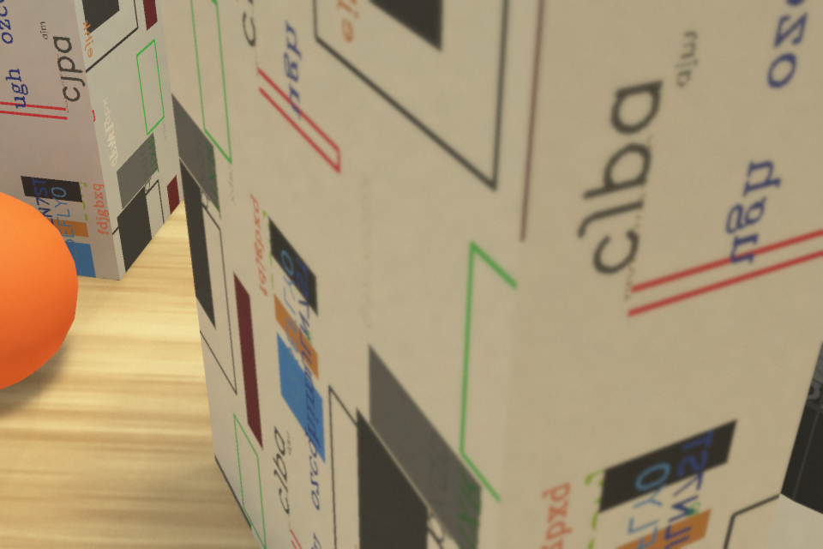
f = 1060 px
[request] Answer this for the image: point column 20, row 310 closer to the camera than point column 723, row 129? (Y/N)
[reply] N
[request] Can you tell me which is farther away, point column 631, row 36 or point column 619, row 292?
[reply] Point column 619, row 292
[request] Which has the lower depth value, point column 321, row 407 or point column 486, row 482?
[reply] Point column 486, row 482
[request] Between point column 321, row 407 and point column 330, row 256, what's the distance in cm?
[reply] 4.2 cm
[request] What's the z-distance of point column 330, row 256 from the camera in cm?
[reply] 19.2 cm
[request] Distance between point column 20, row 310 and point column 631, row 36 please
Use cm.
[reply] 27.1 cm
